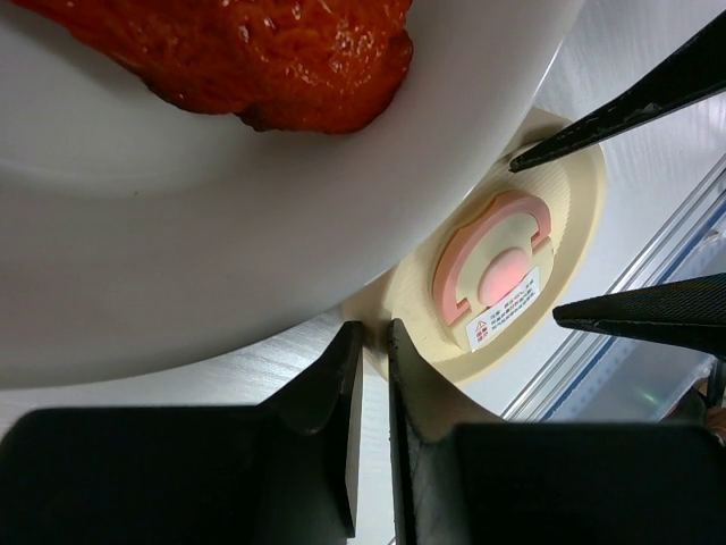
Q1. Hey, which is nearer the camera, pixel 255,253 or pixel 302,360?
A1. I'd say pixel 255,253.

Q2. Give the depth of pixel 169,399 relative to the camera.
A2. Roughly 5.1 in from the viewpoint.

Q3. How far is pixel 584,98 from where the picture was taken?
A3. Looks like 6.5 in.

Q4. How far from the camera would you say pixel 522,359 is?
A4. Looks like 10.5 in.

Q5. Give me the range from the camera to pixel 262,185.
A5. The camera is 3.1 in from pixel 262,185.

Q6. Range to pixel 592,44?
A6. Its depth is about 6.0 in.

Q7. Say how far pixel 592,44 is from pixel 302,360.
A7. roughly 5.9 in

